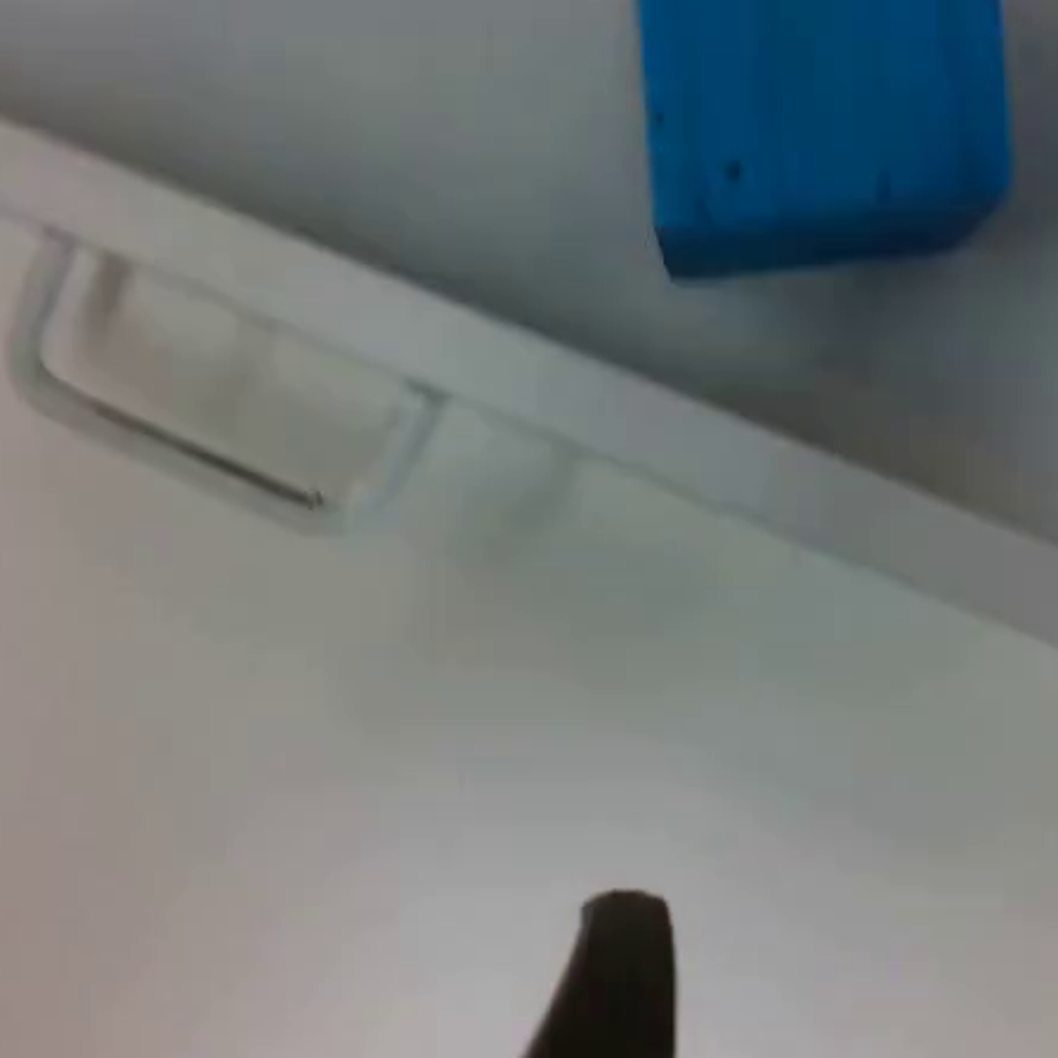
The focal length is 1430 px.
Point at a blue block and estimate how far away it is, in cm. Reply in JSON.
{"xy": [820, 131], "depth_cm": 20.7}
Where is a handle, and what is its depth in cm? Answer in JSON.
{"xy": [50, 395], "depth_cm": 27.2}
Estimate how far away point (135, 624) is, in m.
0.27
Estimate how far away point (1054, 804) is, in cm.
25.5
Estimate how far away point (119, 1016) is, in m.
0.27
